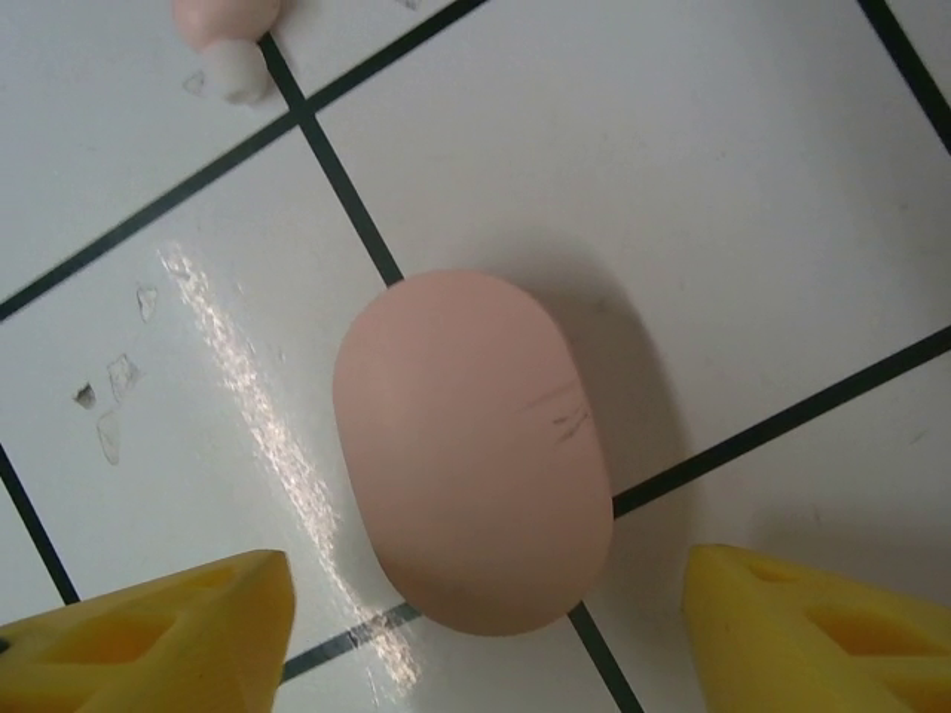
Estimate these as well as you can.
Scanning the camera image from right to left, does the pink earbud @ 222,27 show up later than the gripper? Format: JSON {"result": "yes"}
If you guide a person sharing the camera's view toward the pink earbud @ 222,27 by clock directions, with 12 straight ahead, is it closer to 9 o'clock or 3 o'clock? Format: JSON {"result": "9 o'clock"}
